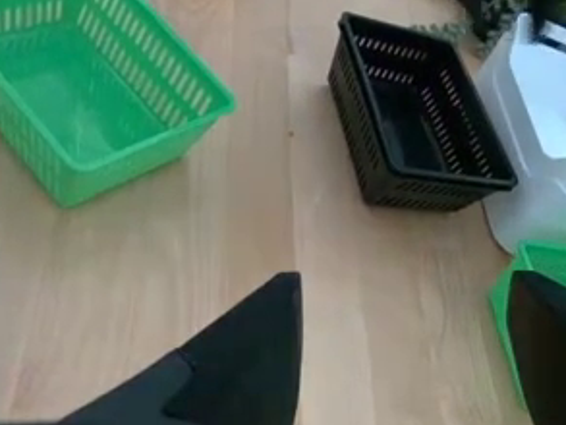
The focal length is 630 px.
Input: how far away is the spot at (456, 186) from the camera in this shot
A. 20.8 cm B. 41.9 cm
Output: B
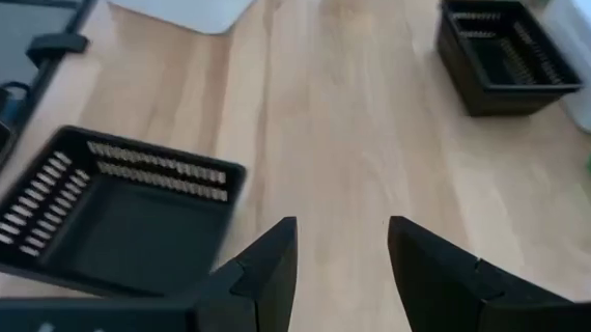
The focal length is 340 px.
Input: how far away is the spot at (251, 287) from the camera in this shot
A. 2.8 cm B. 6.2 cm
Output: B
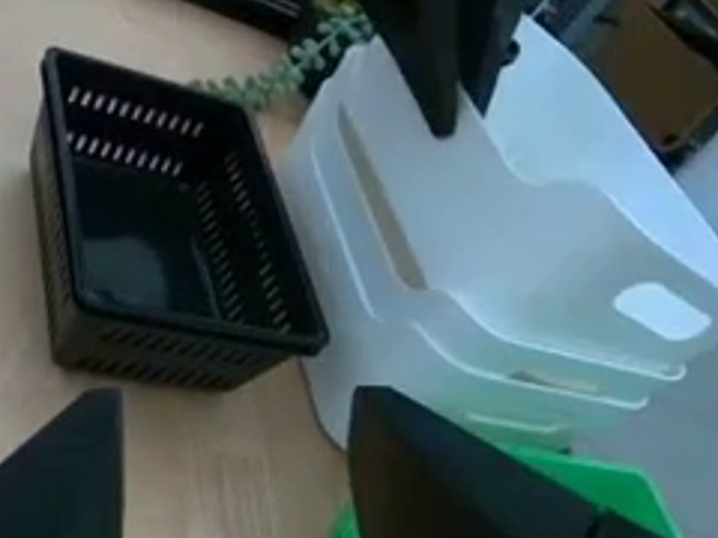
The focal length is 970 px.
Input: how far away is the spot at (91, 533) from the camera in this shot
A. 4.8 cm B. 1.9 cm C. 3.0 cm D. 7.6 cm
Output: D
